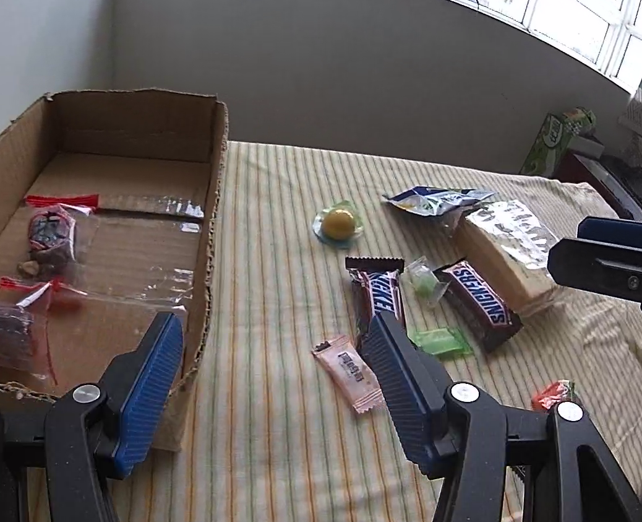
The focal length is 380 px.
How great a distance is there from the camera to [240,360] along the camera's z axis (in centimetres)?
20.0

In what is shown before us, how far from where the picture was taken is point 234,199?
29.7 centimetres

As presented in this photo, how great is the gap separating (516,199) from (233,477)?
16.57 inches

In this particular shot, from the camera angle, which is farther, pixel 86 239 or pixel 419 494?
pixel 86 239

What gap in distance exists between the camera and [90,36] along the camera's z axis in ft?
1.49

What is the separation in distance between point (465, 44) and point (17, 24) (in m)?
0.84

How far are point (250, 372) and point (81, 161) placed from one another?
0.24 meters

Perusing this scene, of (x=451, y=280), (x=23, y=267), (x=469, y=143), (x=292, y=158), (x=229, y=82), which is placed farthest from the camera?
(x=469, y=143)

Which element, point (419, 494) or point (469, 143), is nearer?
point (419, 494)

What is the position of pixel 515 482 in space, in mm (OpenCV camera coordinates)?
(118, 132, 176)

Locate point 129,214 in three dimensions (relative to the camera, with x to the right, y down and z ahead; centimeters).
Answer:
(-13.8, -3.2, 25.0)

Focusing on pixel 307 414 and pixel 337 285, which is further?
pixel 337 285

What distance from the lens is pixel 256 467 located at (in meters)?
0.16

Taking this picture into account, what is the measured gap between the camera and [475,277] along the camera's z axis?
0.878 ft

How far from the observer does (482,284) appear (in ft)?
0.86

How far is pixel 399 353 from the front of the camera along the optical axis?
0.10m

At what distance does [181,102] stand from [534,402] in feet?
1.15

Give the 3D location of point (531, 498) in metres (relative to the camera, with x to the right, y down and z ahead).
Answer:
(0.048, 0.053, 0.063)

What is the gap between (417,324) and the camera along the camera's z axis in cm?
25.2

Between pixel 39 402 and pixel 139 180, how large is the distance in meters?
0.22

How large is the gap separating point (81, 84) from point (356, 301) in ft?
1.80

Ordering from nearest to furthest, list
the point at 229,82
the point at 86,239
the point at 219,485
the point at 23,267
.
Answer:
the point at 219,485, the point at 23,267, the point at 86,239, the point at 229,82

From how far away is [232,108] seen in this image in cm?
73.6
